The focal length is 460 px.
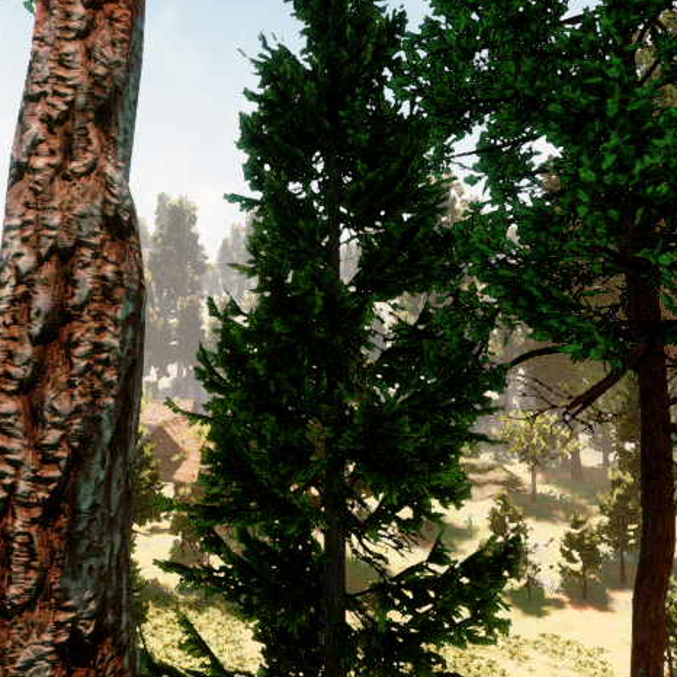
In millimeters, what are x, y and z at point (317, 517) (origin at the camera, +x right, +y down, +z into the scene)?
(-421, 3230, 8561)

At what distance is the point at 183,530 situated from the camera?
4136 cm

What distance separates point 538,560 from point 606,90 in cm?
4483

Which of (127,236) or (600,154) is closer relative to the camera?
(127,236)

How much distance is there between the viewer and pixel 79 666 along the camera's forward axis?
357 centimetres

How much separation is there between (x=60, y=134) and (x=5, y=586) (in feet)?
12.7

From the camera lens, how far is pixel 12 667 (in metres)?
3.30

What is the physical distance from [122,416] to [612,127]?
7.48 m

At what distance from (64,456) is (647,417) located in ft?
36.7

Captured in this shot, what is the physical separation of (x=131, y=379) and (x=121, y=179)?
2.02 m

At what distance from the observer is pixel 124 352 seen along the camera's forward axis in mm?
4135

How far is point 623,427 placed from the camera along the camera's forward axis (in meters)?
41.9

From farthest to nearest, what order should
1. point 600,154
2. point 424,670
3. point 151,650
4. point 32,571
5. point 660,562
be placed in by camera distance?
point 151,650, point 660,562, point 424,670, point 600,154, point 32,571

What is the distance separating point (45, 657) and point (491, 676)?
30544 mm

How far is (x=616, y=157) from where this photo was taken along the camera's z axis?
5793 millimetres

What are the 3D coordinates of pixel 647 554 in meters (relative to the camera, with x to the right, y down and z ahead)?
(6.48, 4.54, 10.61)

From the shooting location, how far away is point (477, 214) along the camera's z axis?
31.9 feet

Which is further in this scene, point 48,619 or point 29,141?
point 29,141

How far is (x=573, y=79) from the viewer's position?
7584mm

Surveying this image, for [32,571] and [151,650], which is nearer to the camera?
[32,571]

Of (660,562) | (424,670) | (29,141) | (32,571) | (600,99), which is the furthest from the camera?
(660,562)

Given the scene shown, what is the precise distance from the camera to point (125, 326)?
13.7ft

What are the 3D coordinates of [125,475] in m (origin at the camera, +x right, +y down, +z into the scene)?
(-1.94, 1.23, 4.12)
